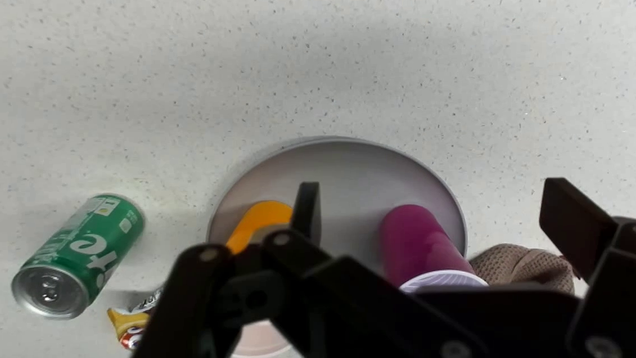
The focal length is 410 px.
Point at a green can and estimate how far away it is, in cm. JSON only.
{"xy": [62, 276], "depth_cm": 30.5}
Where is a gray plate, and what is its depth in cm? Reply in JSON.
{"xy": [373, 179], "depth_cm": 39.8}
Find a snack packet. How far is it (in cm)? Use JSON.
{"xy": [127, 319], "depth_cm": 40.7}
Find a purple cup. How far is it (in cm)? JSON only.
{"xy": [419, 251], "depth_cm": 33.7}
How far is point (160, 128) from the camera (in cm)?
36.7
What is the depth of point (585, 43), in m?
0.353
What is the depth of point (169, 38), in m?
0.333
